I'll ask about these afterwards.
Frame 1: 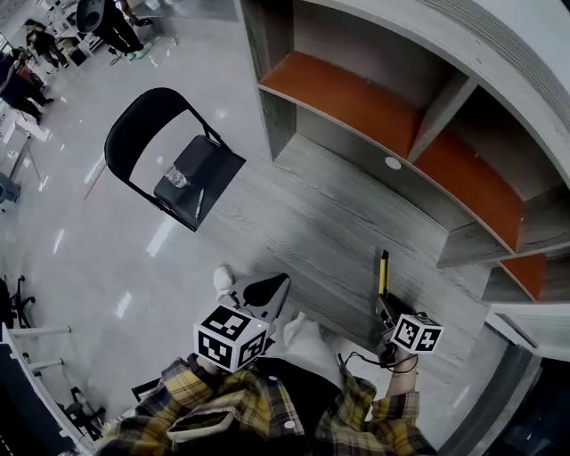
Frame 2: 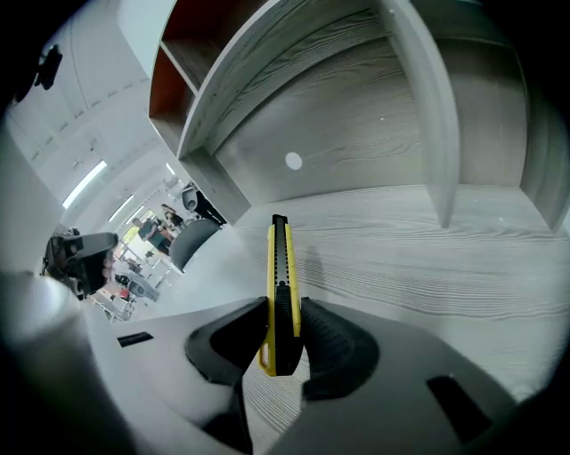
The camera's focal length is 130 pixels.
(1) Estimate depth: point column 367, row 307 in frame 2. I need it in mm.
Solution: 125
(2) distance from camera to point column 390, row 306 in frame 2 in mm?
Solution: 112
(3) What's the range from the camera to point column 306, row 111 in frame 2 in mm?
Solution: 223
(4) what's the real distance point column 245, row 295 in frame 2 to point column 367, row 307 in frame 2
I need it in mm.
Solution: 200
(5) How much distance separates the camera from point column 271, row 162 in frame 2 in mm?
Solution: 376
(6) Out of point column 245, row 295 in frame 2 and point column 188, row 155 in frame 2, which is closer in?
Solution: point column 245, row 295 in frame 2
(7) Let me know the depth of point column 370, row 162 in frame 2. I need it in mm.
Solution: 235
